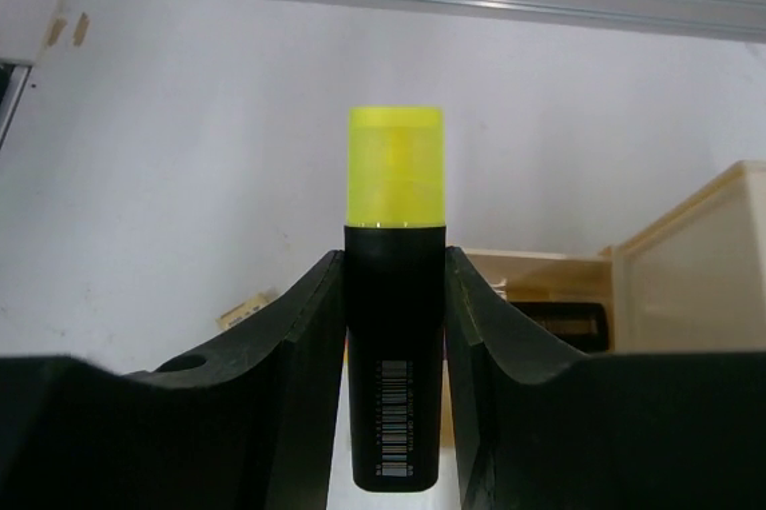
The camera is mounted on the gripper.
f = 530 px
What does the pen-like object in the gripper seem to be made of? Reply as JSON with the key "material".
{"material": "plastic"}
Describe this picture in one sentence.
A black gripper holds a highlighter with a black body and a yellow cap above a white surface, with a cream-coloured box partly in view behind it.
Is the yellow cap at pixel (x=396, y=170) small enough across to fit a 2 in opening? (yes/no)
yes
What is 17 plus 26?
43
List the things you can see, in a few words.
Highlighter, gripper jaws, cream box, dark object in the box, white surface
